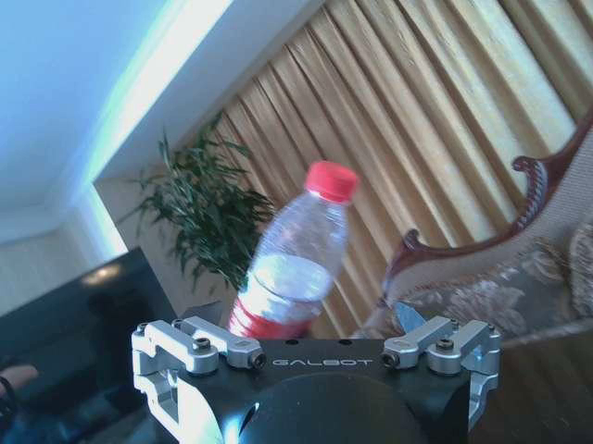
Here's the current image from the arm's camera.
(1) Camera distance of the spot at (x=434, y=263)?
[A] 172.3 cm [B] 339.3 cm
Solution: [A]
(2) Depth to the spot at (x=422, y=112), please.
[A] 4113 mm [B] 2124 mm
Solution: [B]
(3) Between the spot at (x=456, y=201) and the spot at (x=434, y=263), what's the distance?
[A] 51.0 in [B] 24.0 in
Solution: [B]
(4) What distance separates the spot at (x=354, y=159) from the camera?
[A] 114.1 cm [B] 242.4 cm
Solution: [B]
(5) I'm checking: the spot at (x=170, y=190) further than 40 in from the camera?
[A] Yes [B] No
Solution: [A]
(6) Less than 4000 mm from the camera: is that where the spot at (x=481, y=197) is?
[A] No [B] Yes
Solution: [B]
